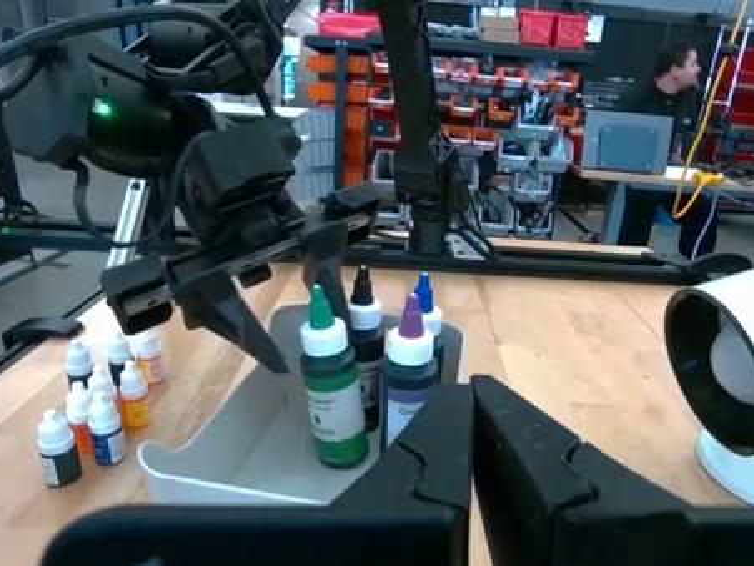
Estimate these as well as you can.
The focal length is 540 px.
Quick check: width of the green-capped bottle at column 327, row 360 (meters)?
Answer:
The real width of the green-capped bottle at column 327, row 360 is roughly 0.032 m.
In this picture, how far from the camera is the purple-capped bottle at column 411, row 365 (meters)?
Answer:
The purple-capped bottle at column 411, row 365 appears at a camera distance of 0.315 m.
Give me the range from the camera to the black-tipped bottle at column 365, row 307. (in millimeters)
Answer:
The black-tipped bottle at column 365, row 307 has a depth from the camera of 352 mm.
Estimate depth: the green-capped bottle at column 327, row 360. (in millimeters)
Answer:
The green-capped bottle at column 327, row 360 sits 318 mm from the camera.
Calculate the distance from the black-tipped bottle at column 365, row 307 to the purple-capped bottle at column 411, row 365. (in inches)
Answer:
The actual distance between the black-tipped bottle at column 365, row 307 and the purple-capped bottle at column 411, row 365 is close to 2.3 in.
